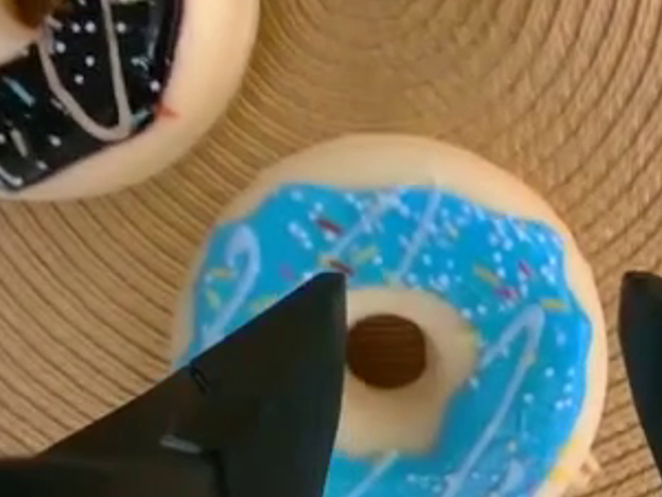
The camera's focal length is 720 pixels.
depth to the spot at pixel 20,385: 17.1 cm
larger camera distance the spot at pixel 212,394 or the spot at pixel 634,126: the spot at pixel 634,126
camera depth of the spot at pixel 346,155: 12.3 cm
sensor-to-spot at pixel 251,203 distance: 12.6 cm
